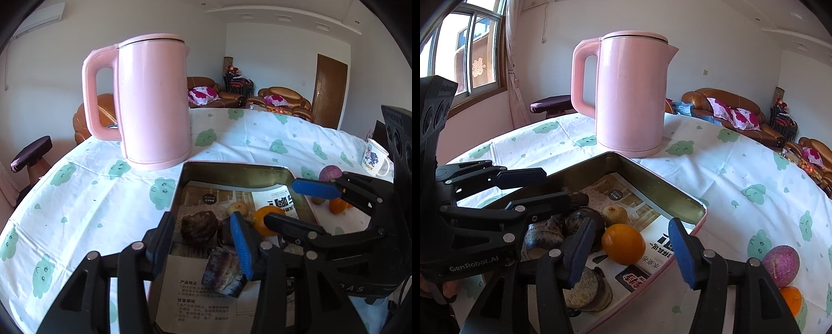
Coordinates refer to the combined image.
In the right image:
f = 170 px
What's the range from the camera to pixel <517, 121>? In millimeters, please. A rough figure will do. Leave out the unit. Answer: 1774
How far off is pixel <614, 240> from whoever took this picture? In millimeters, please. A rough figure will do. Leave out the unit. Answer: 126
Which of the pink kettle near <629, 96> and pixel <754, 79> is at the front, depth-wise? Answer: pink kettle near <629, 96>
